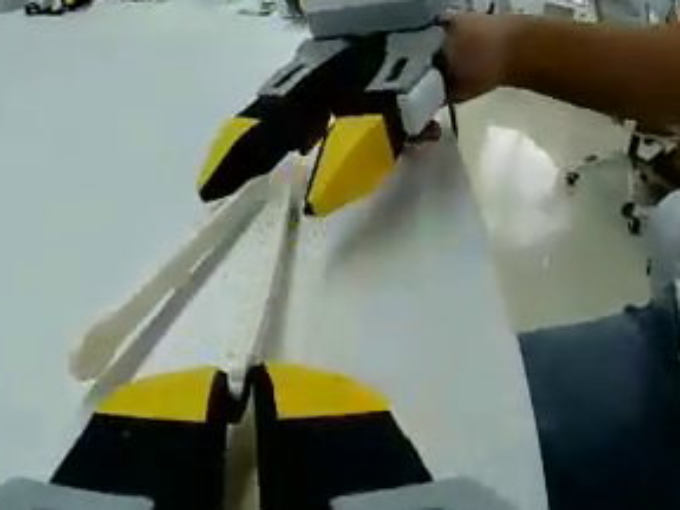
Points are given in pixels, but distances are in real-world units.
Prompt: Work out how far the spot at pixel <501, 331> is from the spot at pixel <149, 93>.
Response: About 37.1 cm.

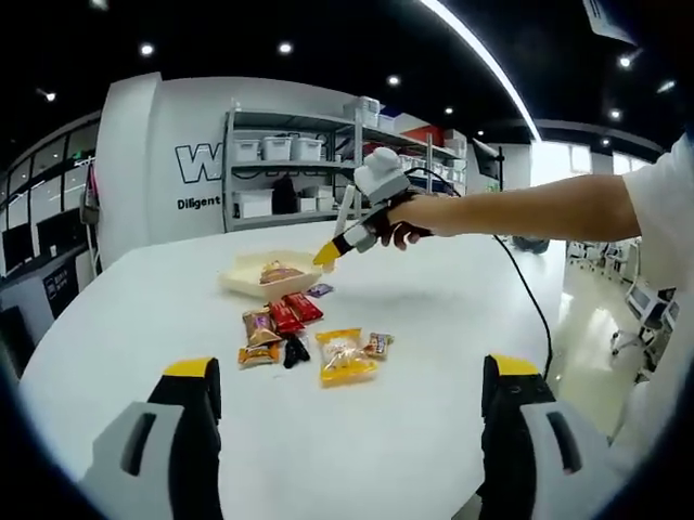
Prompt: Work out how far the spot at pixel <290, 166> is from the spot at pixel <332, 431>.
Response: About 258.1 cm.

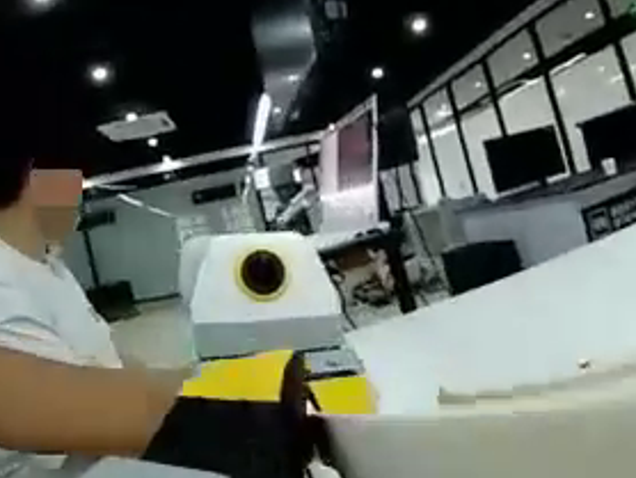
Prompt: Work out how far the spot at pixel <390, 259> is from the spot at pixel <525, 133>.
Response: About 216.5 cm.

